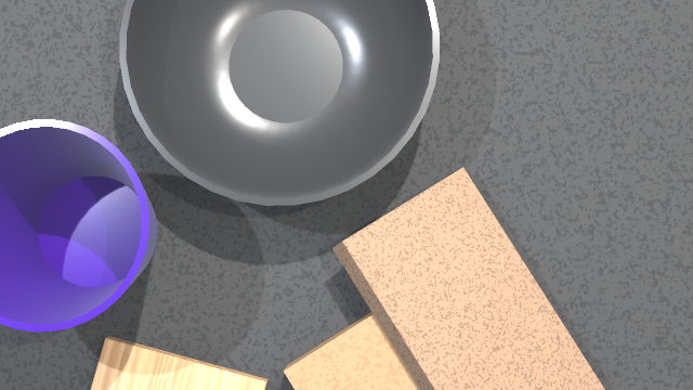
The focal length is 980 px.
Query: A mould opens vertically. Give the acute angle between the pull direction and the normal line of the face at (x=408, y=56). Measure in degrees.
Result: Approximately 56 deg
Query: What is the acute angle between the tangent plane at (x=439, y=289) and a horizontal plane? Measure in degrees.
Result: Approximately 24 deg
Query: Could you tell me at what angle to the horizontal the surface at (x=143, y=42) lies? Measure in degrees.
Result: Approximately 68 deg
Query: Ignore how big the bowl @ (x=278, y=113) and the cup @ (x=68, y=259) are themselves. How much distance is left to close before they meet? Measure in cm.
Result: Approximately 1.4 centimetres
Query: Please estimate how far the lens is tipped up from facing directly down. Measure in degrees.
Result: Approximately 4 deg
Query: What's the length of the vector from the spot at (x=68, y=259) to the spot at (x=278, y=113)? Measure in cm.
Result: Approximately 12.3 centimetres
